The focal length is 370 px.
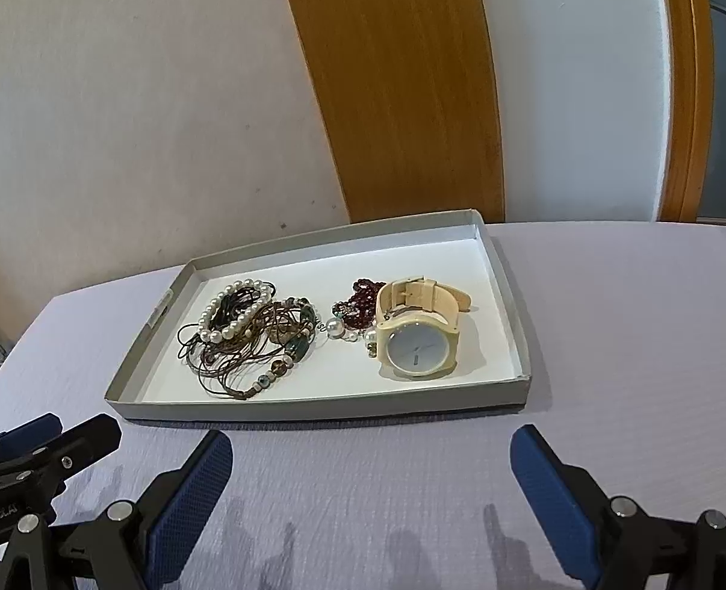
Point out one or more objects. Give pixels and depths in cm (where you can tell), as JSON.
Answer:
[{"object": "pearl bracelet", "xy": [228, 322]}, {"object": "cream wristwatch", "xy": [421, 342], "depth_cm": 20.6}, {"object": "shallow grey tray", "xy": [510, 300], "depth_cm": 22.7}]

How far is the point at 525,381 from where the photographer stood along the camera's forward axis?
171 millimetres

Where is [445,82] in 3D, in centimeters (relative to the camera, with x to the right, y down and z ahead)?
(7.1, -18.9, 28.4)

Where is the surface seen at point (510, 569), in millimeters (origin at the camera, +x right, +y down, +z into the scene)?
(66, 120, 122)

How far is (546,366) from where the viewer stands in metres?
0.20

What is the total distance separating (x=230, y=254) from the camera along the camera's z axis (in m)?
0.37

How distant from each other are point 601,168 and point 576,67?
0.11 m

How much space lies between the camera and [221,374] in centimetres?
26.0

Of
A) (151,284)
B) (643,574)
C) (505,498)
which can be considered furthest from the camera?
(151,284)

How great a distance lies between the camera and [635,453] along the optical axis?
0.474 ft

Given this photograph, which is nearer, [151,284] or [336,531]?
[336,531]

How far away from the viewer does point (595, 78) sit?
0.26m

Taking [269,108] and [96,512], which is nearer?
[96,512]

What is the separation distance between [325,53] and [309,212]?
181 millimetres

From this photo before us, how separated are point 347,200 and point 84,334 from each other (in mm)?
370

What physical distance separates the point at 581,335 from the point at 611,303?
0.153ft

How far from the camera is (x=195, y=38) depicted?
0.932ft

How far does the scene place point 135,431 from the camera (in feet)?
0.77
